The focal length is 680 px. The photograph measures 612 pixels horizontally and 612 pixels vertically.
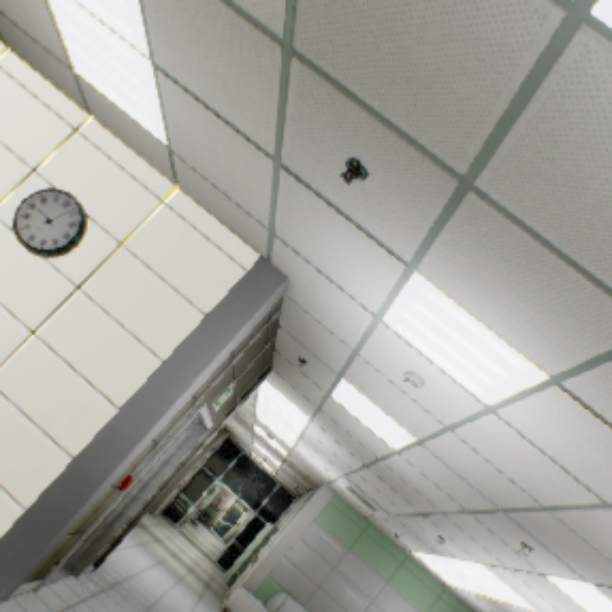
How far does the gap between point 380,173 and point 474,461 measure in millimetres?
3389

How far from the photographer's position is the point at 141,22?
155 inches

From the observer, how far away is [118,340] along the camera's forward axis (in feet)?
17.4

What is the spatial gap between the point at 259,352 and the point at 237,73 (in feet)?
12.6

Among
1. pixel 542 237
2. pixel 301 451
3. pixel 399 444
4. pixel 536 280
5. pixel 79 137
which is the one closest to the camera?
pixel 542 237

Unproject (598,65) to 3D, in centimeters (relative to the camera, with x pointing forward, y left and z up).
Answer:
(215, -86, 70)

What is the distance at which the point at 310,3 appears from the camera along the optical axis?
2.82 m

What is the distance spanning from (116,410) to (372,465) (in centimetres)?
489

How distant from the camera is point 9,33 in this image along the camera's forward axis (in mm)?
5641

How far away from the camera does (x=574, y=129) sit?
239 centimetres

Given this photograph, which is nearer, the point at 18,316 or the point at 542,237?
the point at 542,237

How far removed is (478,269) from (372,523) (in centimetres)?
1141

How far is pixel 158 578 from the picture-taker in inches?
422

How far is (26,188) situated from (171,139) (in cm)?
151

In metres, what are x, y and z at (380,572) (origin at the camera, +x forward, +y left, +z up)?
(13.80, -1.50, -5.53)

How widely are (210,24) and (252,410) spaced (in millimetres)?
10265

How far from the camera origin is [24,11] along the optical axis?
198 inches

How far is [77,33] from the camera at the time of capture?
183 inches

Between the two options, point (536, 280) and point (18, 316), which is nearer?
point (536, 280)

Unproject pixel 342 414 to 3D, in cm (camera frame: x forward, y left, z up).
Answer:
(804, -40, -131)

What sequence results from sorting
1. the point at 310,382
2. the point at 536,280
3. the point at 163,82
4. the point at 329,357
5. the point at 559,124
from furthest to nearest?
the point at 310,382 > the point at 329,357 > the point at 163,82 > the point at 536,280 > the point at 559,124

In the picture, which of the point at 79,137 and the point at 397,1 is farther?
the point at 79,137

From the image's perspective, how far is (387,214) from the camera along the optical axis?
3685mm
